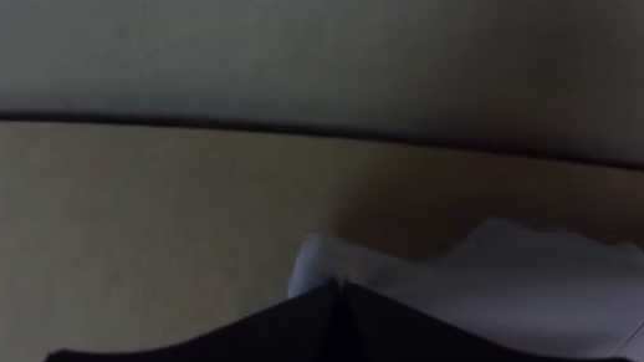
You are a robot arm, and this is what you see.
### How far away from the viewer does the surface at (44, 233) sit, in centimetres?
20.7

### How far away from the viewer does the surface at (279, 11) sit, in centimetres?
20.1

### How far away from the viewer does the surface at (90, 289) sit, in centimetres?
19.7

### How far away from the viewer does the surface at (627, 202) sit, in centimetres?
27.3

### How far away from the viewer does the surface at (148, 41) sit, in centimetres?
21.4

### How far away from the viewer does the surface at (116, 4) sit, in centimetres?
19.1

